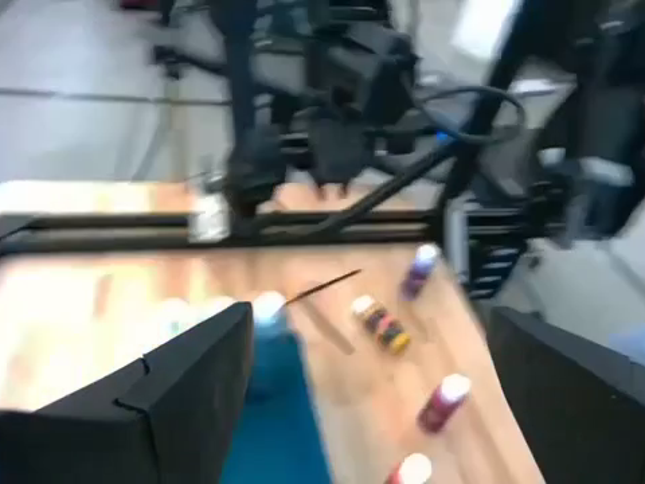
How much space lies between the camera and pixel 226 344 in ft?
0.284

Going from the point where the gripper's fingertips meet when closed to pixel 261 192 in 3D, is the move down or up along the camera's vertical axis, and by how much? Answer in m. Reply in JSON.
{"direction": "up", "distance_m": 0.094}

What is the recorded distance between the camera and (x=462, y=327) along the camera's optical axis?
69.9 cm

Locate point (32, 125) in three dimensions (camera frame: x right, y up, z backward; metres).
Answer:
(-1.567, 0.628, -2.377)

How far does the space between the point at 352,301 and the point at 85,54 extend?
3.268 meters

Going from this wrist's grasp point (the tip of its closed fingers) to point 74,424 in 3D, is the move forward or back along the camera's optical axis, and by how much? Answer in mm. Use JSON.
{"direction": "back", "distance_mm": 64}

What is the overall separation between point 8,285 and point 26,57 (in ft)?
9.960

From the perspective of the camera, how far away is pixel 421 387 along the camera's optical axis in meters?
0.608

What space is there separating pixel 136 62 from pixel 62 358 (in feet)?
10.219

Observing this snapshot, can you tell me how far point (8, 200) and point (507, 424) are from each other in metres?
0.849

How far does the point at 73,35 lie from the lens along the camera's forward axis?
327.9 centimetres

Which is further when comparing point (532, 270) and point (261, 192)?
point (532, 270)

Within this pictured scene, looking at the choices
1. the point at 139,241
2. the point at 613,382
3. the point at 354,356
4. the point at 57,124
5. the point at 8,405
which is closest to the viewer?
the point at 613,382

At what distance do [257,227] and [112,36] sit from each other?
3407 mm

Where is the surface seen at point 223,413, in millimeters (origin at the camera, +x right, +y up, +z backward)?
(-20, -34, -87)

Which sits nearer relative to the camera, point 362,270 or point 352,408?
point 352,408

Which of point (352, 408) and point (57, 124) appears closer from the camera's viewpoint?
point (352, 408)

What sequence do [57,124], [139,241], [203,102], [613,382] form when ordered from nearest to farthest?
[613,382] → [139,241] → [57,124] → [203,102]

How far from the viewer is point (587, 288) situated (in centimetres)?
210.0

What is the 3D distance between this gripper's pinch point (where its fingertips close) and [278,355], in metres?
0.427

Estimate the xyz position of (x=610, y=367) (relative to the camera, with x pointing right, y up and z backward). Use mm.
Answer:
(48, -21, -70)

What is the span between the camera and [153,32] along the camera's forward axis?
1.052 metres

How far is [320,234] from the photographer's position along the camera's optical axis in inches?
30.65

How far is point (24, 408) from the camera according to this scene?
1.655 ft

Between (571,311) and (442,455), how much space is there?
174.5 centimetres

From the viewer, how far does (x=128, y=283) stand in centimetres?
65.9

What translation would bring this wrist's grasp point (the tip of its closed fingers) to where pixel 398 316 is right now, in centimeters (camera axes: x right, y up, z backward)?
(10.9, -10.0, -58.5)
